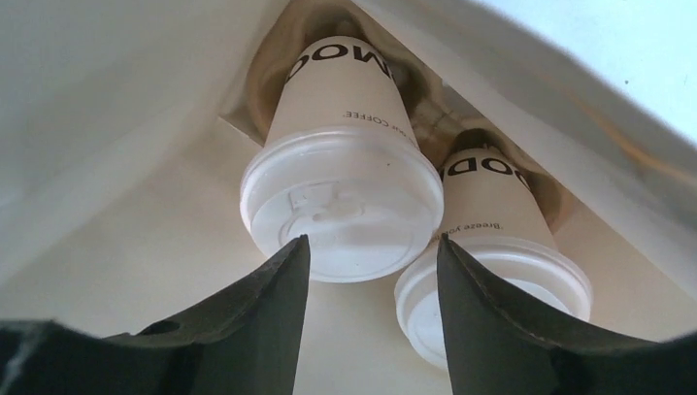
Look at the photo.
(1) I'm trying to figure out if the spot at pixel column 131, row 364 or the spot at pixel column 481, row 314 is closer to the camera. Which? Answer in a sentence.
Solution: That's the spot at pixel column 131, row 364.
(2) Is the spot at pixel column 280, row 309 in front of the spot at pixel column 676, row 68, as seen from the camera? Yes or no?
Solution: Yes.
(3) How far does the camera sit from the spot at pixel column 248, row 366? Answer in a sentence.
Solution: The depth is 79 mm.
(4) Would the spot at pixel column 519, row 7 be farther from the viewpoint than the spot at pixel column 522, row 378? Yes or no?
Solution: Yes.
